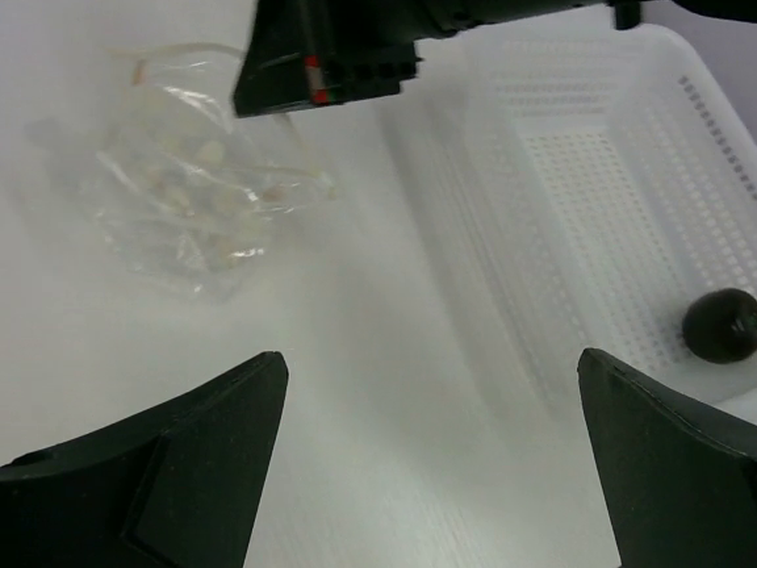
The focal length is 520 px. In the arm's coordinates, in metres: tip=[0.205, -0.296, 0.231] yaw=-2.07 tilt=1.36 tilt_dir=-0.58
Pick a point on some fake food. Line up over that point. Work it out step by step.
Fake food: pixel (723, 326)
Where the gripper would land: (315, 470)
Error right in the picture ≈ 0.316 m
Error up in the picture ≈ 0.122 m
Picture right, in the arm's axes = (cos(yaw), sin(yaw)) = (cos(-2.07), sin(-2.07)) = (-0.479, -0.878)
Picture up, in the arm's axes = (-sin(yaw), cos(yaw)) = (0.878, -0.479)
Move = error right * picture right + error up * picture up = 0.316 * (-0.479, -0.878) + 0.122 * (0.878, -0.479) = (-0.044, -0.336) m
Goal = tip + move = (0.205, -0.296) + (-0.044, -0.336) = (0.161, -0.632) m
Distance to move = sqrt((-0.044)^2 + (-0.336)^2) = 0.339 m
Already lined up (within 0.02 m)? 0.339 >= 0.02, so no
